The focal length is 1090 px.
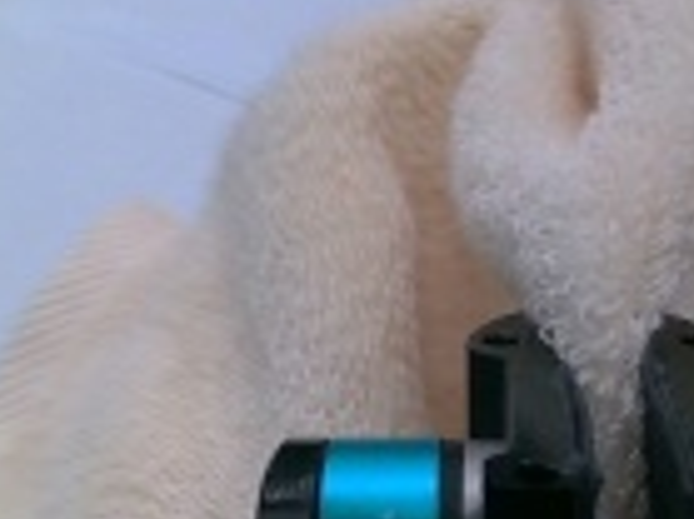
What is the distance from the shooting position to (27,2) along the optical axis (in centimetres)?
39.4

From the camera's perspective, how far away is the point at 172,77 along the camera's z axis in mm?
353

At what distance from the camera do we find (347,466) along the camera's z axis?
0.086 metres

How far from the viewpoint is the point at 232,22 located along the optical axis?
370mm

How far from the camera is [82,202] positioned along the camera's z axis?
1.053 ft

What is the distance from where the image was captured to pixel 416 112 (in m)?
0.161

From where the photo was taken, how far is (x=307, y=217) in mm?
150

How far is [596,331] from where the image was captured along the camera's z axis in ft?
0.348
